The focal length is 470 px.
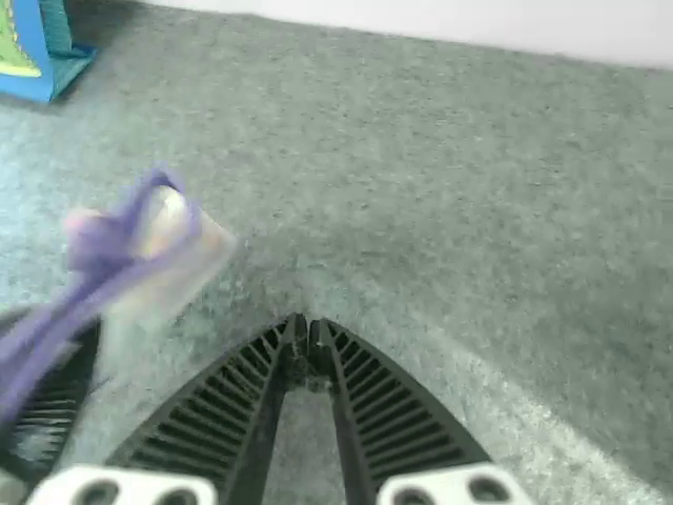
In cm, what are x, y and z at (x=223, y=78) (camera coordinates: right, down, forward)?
(-12.6, -17.8, 48.5)

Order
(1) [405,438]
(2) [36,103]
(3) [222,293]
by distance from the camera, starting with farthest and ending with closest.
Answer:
(2) [36,103] > (3) [222,293] > (1) [405,438]

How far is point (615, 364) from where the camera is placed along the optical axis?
33.2cm

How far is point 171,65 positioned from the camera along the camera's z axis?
501 millimetres

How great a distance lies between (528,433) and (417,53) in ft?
1.165

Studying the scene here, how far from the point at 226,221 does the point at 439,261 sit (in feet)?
0.613

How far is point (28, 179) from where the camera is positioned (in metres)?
0.463

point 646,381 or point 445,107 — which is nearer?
point 646,381

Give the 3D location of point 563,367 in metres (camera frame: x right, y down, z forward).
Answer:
(0.152, 0.081, 0.336)

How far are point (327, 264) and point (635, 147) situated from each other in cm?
27.6

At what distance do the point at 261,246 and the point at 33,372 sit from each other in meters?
0.242

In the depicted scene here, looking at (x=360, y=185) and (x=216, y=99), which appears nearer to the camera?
(x=360, y=185)

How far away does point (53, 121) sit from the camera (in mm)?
489

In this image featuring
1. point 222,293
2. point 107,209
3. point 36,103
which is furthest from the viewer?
point 36,103

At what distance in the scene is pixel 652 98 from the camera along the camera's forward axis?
1.366 feet

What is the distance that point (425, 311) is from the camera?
0.363 metres

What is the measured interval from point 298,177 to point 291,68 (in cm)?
13.0

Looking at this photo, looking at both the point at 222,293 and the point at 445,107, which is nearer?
the point at 222,293

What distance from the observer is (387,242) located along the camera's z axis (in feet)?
1.280

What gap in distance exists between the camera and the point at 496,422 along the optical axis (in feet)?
1.072

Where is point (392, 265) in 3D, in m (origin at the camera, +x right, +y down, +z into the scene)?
(0.037, 0.010, 0.382)

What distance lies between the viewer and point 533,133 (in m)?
0.416
